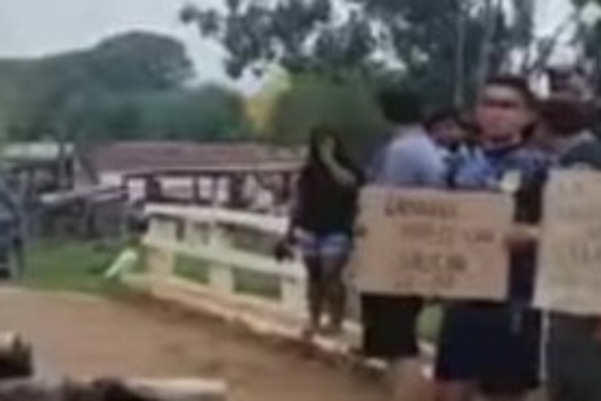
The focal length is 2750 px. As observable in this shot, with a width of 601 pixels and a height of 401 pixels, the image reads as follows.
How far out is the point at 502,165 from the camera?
11751 millimetres

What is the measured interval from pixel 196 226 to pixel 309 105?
2720 centimetres

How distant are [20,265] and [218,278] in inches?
605

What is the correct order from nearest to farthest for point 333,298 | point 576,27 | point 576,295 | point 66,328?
1. point 576,295
2. point 333,298
3. point 66,328
4. point 576,27

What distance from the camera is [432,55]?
175 ft

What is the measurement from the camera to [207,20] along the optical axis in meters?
55.6

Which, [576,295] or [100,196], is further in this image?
[100,196]

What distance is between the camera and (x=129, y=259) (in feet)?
104

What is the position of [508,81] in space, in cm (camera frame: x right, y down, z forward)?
(88, -51, 1164)

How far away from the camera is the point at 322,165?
61.0 feet

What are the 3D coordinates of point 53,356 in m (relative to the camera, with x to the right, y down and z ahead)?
(-1.85, 1.17, 20.52)

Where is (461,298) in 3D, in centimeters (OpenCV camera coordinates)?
(67, 41, 1152)

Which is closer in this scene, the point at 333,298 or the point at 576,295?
the point at 576,295

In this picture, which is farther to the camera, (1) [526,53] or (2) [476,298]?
(1) [526,53]

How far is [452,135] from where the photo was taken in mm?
14716

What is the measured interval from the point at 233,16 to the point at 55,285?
893 inches

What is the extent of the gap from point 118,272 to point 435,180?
18494 millimetres

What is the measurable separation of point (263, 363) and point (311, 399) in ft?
8.24

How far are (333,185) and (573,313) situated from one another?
8130mm

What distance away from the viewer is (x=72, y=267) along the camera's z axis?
41.1 metres

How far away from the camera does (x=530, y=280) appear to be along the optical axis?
11.4 m

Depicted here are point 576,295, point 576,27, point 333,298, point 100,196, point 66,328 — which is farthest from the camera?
point 100,196
